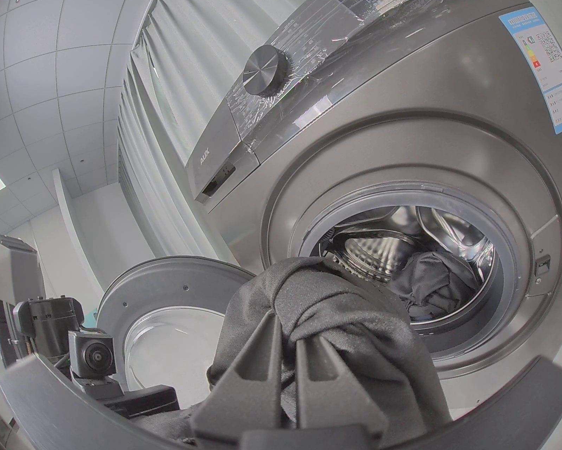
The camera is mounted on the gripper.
- the garment at 347,310-the spot at pixel 446,155 closer to camera: The garment at 347,310
- the spot at pixel 156,191 z-depth: 162.7 centimeters
- d(the spot at pixel 446,155, the garment at 347,310): 16.4 centimeters
- farther from camera (the spot at pixel 300,163 vs the spot at pixel 167,75): The spot at pixel 167,75
- sensor-to-spot at pixel 370,126 distance: 14.9 centimeters
- the spot at pixel 300,163 ↔ the spot at pixel 362,175 distance: 7.4 centimeters
- Distance (the spot at pixel 156,191, the spot at pixel 167,75): 109.7 centimeters
